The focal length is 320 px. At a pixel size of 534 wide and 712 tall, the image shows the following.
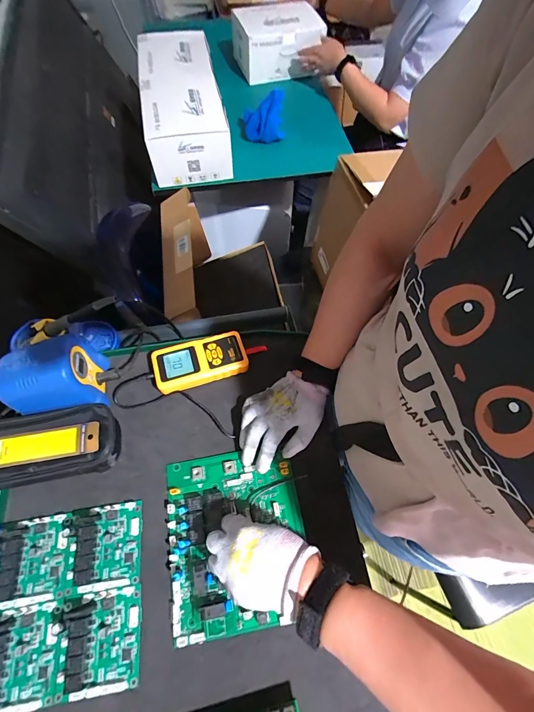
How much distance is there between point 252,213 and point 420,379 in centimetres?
102.5

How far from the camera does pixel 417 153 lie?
0.924ft

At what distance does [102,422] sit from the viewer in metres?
0.444

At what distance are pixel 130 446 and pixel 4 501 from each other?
17.8 centimetres

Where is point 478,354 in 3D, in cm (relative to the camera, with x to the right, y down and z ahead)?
(12.9, -0.1, 19.6)

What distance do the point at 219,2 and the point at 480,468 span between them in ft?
5.846

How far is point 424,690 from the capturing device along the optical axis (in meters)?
0.229

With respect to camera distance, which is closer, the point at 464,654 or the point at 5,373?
the point at 464,654

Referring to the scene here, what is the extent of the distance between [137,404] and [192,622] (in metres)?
0.288

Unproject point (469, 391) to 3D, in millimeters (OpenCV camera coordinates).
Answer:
(128, 22, 202)

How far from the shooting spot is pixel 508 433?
18.1cm

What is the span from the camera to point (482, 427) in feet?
0.641

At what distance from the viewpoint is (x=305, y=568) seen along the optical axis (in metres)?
0.315

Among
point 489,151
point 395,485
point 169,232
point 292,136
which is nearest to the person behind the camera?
point 489,151

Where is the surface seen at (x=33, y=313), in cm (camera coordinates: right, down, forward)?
(-79.4, -14.6, 108.6)

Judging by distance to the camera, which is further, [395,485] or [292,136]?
[292,136]

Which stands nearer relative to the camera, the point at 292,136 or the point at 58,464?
the point at 58,464

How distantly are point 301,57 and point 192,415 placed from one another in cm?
110.4

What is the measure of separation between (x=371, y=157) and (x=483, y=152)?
68.4cm

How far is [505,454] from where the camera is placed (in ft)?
0.601

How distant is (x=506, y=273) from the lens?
0.180 metres

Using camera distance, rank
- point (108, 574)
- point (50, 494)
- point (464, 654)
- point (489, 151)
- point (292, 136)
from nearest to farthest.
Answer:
1. point (489, 151)
2. point (464, 654)
3. point (108, 574)
4. point (50, 494)
5. point (292, 136)

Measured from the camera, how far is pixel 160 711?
34.2 centimetres
